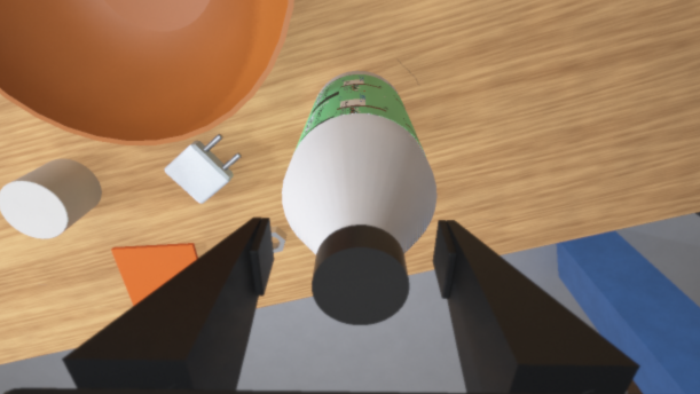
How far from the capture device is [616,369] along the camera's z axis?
0.070m

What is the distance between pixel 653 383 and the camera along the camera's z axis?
96.3 cm

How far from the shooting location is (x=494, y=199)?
1.064 ft

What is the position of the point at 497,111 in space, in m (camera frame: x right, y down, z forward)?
(0.109, -0.063, 0.292)

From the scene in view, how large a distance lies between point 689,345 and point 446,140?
1031 mm

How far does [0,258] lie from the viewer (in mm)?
358

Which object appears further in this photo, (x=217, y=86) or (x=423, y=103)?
(x=423, y=103)

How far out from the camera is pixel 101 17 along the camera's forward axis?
263 millimetres

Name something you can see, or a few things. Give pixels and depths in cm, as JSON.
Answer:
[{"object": "nut", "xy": [280, 236], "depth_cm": 33.1}, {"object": "tile", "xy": [151, 266], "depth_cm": 35.5}, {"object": "bottle", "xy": [359, 196], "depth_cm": 14.0}, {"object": "charger", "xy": [201, 170], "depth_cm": 30.2}, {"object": "cylinder", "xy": [49, 198], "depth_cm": 28.2}]

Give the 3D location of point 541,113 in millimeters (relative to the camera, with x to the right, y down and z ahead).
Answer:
(141, -61, 292)

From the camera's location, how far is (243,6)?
0.253m

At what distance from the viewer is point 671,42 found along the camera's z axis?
0.881ft

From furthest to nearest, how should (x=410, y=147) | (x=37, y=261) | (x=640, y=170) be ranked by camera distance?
(x=37, y=261) → (x=640, y=170) → (x=410, y=147)

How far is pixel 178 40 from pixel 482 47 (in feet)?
0.676

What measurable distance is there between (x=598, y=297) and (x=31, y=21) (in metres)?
1.354

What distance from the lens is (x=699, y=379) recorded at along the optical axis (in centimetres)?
85.6

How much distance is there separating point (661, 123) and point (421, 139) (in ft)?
0.585

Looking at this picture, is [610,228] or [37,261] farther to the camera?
[37,261]
